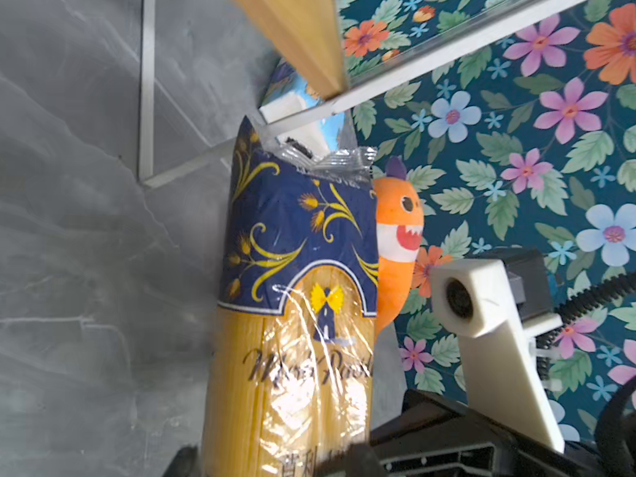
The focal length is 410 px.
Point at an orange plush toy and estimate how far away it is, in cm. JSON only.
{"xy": [401, 212], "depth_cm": 58.2}
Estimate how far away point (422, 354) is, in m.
0.744
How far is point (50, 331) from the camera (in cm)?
22.2
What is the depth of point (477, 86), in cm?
73.8
